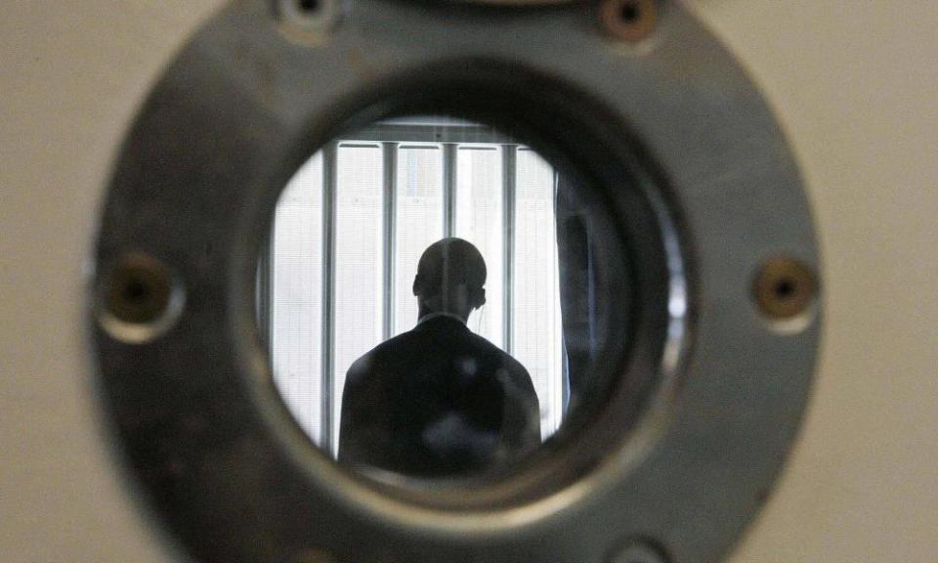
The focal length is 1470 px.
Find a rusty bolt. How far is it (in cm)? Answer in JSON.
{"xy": [785, 287], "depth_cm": 23.3}
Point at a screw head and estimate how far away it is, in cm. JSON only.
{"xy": [138, 298], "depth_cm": 21.3}
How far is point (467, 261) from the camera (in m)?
0.27
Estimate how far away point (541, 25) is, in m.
0.23
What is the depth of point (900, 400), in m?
0.24
